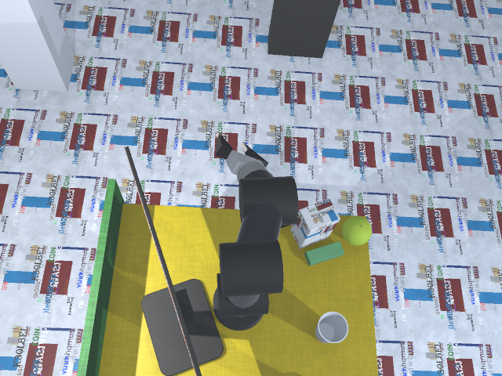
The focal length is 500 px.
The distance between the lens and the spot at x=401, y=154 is 8.5 ft.
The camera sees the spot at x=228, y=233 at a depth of 4.7 ft.
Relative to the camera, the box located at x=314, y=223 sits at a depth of 4.3 ft.
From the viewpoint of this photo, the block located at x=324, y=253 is 4.6 ft away.
